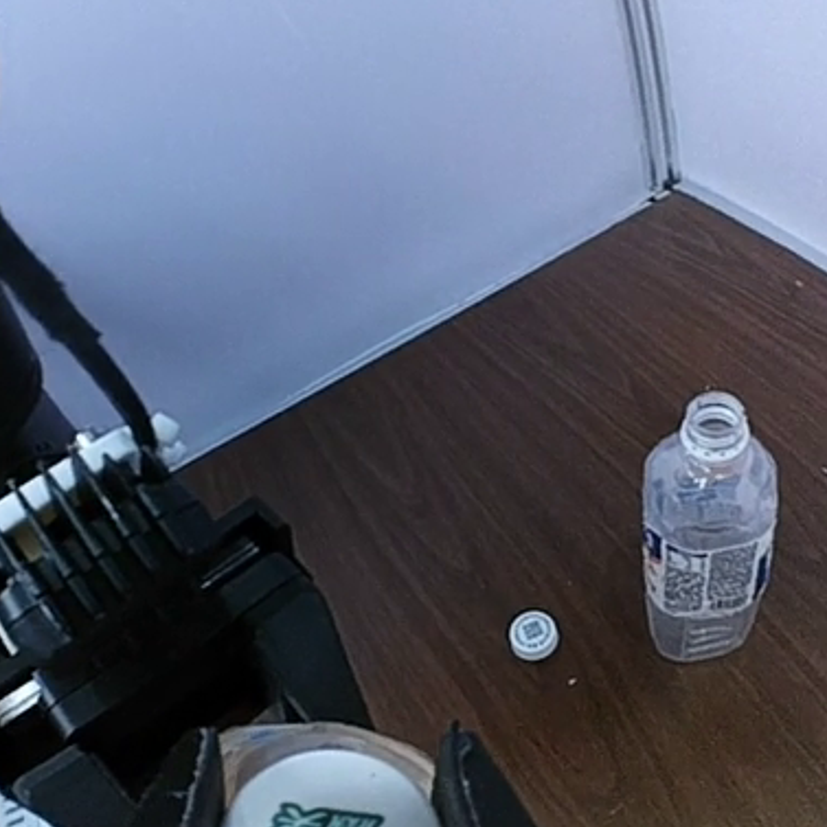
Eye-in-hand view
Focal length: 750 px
Would 'it's to the left of the white cap at pixel (327, 821)' be a correct hint for locating the bottle at pixel (711, 477) in this photo?
no
Assuming identical actual sizes, which would cover fewer pixels: the white cap at pixel (327, 821) or the bottle at pixel (711, 477)?
the bottle
Would the white cap at pixel (327, 821) take up more of the picture if it were relocated to the bottle at pixel (711, 477)'s position?
no
From the wrist camera's view, on which side of the gripper, left or right, could another object sit without sharing the bottle at pixel (711, 477)'s side?
left
